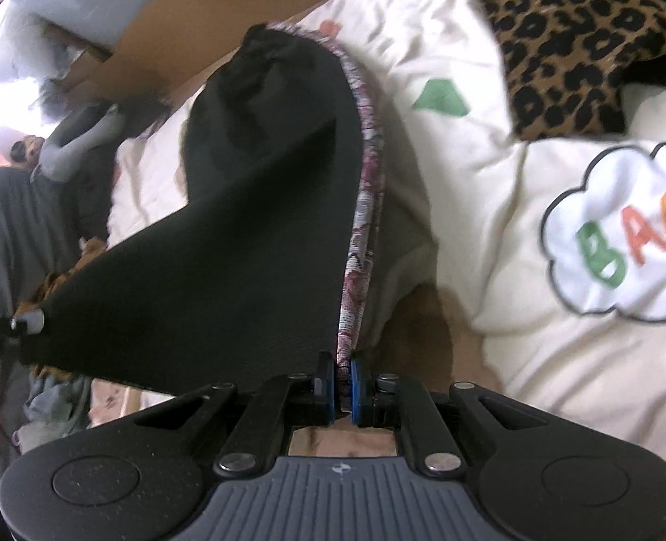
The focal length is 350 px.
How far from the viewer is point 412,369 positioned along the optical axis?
0.794ft

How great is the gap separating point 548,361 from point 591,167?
5.28 inches

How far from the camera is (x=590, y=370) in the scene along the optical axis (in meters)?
0.168

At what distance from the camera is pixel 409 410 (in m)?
0.074

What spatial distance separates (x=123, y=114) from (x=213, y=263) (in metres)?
0.815

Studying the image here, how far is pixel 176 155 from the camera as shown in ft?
1.932

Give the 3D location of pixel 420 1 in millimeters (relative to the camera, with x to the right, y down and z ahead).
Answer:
(97, -311, 307)

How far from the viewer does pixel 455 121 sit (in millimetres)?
259

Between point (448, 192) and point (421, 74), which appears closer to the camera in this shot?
point (448, 192)

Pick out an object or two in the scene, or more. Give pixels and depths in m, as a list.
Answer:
- leopard-print garment [581, 39]: 0.160 m
- cream quilt [557, 382]: 0.180 m

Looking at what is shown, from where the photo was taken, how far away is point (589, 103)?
171mm

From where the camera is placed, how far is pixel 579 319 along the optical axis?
7.06 inches

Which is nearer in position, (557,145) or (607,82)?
(607,82)

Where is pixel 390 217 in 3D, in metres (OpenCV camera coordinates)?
(0.046, -0.043, 0.278)

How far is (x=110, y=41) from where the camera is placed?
23.73 inches

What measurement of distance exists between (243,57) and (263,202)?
353mm

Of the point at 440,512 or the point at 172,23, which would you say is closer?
the point at 440,512

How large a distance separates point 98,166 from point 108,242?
0.187 m
